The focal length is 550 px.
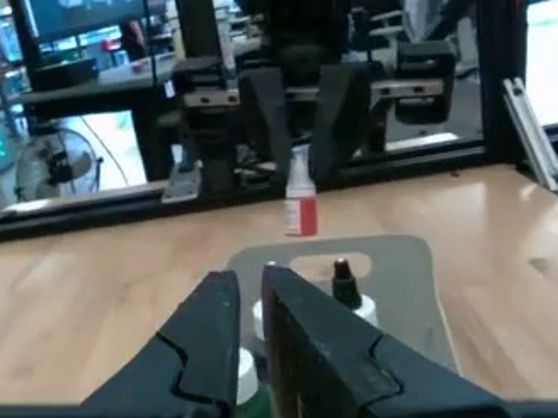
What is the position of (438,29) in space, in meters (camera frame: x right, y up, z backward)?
(0.189, 0.218, -0.695)

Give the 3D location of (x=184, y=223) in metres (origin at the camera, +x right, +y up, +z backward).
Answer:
(-0.124, -0.019, -0.711)

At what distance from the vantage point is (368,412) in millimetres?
61

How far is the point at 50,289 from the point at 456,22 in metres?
0.57

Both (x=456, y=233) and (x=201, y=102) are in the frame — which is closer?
(x=201, y=102)

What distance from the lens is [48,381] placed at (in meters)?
0.42

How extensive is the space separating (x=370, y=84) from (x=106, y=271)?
38.6 cm

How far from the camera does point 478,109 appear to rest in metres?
0.74

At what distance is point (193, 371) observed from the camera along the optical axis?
0.07 metres

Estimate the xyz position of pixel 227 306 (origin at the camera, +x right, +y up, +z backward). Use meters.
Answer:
(-0.008, -0.015, -0.086)

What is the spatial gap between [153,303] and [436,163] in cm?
41.8

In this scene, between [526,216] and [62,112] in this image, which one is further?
[62,112]

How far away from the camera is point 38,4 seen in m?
1.13

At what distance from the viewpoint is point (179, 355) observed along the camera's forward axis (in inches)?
2.71

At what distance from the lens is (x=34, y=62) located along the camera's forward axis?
117.5cm

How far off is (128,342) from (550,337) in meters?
0.32

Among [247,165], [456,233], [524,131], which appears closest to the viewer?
[456,233]

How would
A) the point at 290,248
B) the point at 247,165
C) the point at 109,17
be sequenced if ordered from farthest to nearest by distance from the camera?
the point at 109,17 → the point at 247,165 → the point at 290,248

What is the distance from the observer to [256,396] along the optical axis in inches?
10.01

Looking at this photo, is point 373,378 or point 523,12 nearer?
point 373,378

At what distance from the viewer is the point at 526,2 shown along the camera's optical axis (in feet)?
2.25

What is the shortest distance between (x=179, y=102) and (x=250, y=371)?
208 mm

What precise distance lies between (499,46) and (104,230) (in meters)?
0.55
